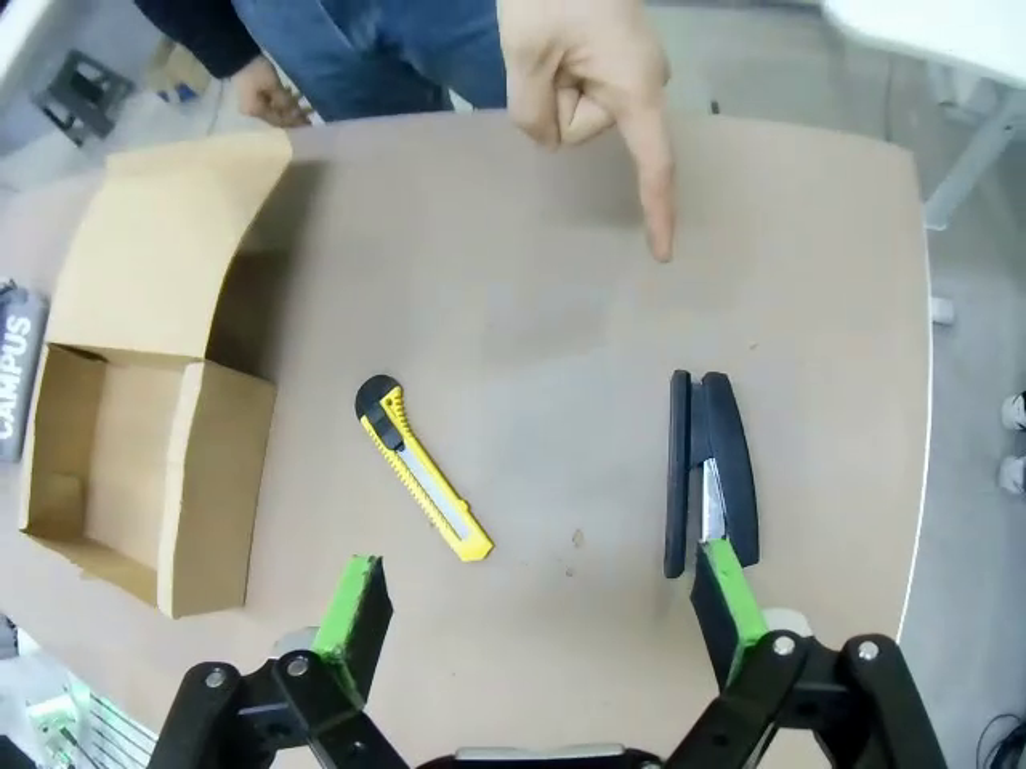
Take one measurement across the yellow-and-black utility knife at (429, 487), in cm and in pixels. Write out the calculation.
Physical span ≈ 14.2 cm
Edges: (367, 381), (471, 560)
Apparent span = sqrt((471 - 367)^2 + (560 - 381)^2) = 207 px
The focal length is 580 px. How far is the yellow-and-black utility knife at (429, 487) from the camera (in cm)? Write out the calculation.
Distance = focal length * physical span / apparent span = 580 * 14.2 / 207 = 39.8 cm
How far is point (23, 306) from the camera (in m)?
0.52
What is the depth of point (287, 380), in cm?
42.8
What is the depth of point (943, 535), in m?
0.92
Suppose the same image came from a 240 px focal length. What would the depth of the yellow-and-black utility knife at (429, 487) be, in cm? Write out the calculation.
Distance = focal length * physical span / apparent span = 240 * 14.2 / 207 = 16.5 cm
